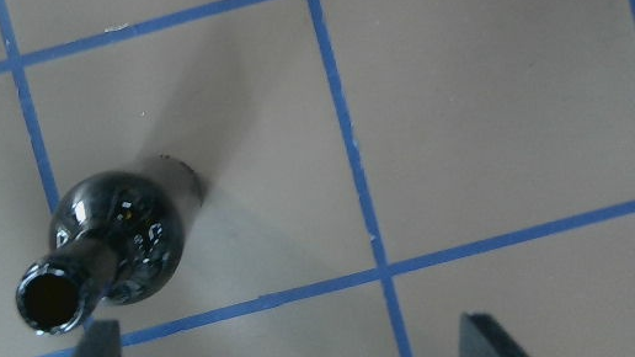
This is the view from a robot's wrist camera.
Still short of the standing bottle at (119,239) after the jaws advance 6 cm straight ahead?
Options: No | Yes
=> Yes
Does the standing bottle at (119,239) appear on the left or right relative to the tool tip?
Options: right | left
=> left
